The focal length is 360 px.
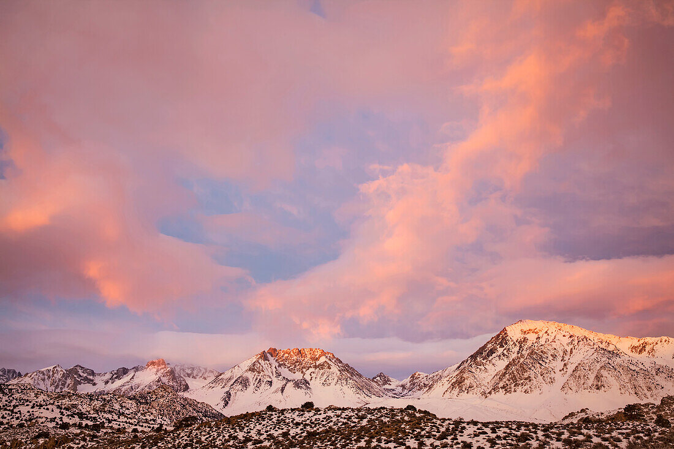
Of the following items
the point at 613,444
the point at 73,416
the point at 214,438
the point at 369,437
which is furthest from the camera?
the point at 73,416

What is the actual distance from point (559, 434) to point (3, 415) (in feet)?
267

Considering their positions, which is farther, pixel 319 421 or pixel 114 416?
pixel 114 416

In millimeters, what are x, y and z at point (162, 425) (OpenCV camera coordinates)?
(-31703, 36422, 65312)

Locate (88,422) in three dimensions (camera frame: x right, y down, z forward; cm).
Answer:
(-4289, 3427, 6222)

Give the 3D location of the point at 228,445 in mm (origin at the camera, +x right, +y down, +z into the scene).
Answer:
(-12203, 24819, 40438)

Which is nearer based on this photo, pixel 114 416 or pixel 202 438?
pixel 202 438

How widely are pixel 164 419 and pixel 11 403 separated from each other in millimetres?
25940

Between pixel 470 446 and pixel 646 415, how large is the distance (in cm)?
2829

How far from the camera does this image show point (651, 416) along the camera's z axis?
137ft

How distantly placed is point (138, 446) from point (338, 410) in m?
26.4

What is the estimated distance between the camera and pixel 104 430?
59188 mm

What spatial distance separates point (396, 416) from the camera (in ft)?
151

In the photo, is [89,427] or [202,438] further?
[89,427]

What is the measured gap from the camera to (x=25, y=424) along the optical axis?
5741 cm

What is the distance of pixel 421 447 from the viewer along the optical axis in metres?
32.2

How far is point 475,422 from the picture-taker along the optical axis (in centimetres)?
4031

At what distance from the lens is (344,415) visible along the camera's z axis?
4862 cm

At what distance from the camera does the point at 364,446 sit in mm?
33938

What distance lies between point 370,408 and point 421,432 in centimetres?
1719

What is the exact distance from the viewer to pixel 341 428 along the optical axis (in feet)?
139

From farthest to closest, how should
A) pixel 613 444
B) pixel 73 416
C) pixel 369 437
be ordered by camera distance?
pixel 73 416 > pixel 369 437 > pixel 613 444

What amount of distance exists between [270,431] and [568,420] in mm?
66589
